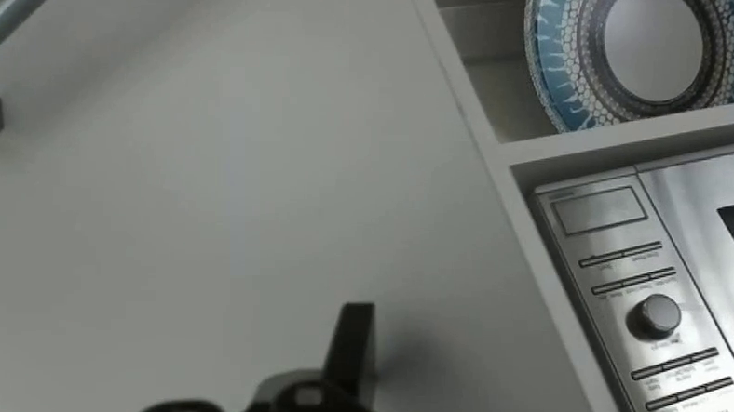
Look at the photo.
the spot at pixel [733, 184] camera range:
522 mm
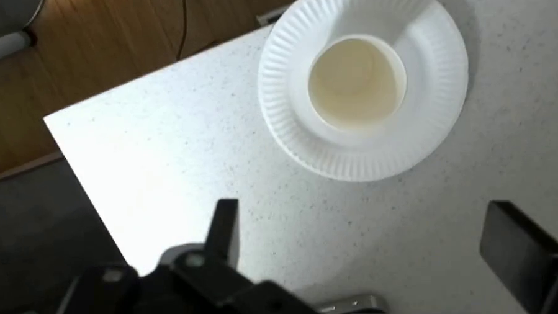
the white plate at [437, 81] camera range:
502 mm
